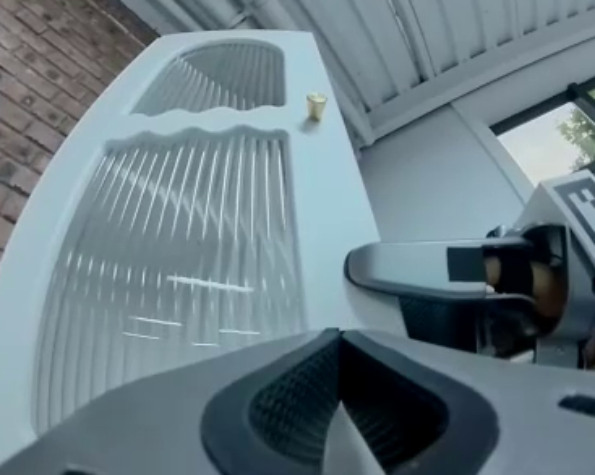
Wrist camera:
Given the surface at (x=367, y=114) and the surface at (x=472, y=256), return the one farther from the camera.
the surface at (x=367, y=114)
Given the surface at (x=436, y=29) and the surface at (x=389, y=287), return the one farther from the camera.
the surface at (x=436, y=29)
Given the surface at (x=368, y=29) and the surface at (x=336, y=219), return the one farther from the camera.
the surface at (x=368, y=29)
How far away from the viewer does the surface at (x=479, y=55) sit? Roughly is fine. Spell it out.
one hundred fifteen centimetres
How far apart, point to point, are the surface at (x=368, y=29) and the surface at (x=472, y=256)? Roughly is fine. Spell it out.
one hundred sixty-three centimetres
